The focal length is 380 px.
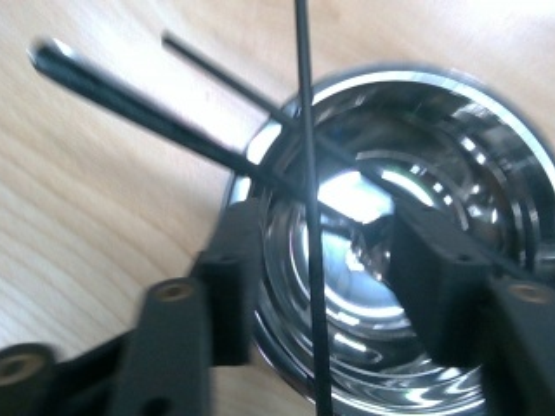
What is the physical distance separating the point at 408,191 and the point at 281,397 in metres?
0.115

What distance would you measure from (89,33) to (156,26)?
3.5 centimetres

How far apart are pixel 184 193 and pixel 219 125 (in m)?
0.039

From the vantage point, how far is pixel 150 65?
0.649 feet

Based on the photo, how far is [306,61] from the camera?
0.201 m

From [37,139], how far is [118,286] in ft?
0.277

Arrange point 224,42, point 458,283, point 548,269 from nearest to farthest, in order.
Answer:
point 458,283, point 548,269, point 224,42

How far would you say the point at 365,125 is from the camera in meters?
0.167

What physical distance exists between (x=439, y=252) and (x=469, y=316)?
0.55 inches

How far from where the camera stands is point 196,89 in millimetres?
197

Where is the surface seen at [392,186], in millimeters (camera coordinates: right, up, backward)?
(54, 10, -173)

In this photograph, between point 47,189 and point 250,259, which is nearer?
point 250,259

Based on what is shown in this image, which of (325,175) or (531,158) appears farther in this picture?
(325,175)

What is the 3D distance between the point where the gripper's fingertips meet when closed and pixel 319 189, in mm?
70

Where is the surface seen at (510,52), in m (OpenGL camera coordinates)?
(0.132, 0.088, -0.206)

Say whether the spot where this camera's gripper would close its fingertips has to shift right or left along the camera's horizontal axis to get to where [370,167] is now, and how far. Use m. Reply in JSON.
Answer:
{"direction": "right", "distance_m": 0.031}

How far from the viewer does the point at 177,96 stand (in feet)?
0.642

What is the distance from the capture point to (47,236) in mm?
184

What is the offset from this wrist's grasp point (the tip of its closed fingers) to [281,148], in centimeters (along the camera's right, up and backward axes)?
(-1.2, 2.9, -3.3)

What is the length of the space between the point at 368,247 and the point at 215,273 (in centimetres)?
11.9

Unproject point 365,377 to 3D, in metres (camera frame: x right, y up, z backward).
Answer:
(0.033, -0.064, -0.140)

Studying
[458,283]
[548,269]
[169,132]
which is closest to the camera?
[458,283]

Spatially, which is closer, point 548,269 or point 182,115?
point 548,269

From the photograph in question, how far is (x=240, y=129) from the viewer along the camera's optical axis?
19.4cm

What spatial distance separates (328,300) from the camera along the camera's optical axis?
0.578 feet

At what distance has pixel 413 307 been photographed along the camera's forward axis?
0.285 feet

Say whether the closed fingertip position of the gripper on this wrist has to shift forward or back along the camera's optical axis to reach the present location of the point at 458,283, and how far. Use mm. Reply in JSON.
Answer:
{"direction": "back", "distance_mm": 39}
